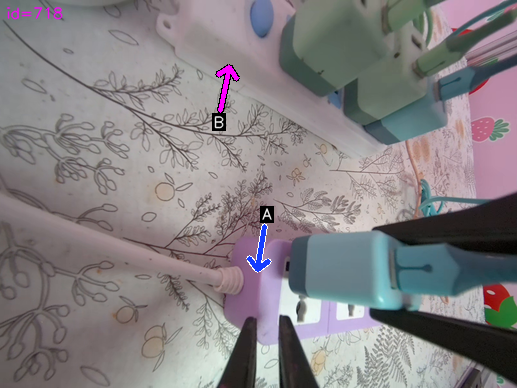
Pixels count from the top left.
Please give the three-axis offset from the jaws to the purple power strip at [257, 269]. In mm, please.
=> Left: 6 millimetres, up: 16 millimetres, forward: 14 millimetres.
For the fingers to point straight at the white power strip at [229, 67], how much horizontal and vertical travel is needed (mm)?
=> Left: 22 millimetres, up: 96 millimetres.
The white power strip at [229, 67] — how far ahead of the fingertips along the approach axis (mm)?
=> 70 millimetres.
